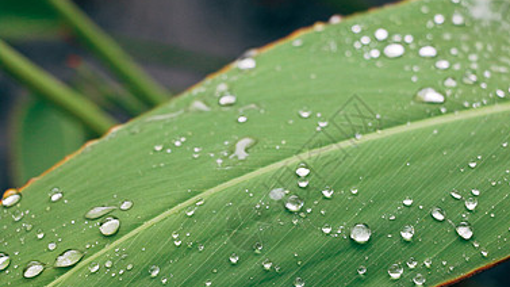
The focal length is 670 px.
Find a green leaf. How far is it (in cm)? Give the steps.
Location: (41, 138)
Endpoints: (14, 182), (60, 111)
Size in the image = sqrt((60 - 14)**2 + (182 - 111)**2) = 85 px
Physical size ~ 3.3 cm
Distance from the camera = focal length * physical size / size in the image = 670 * 3.3 / 85 = 26.0 cm
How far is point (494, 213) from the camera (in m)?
0.129
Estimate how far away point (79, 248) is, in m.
0.129
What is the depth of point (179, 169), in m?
0.137
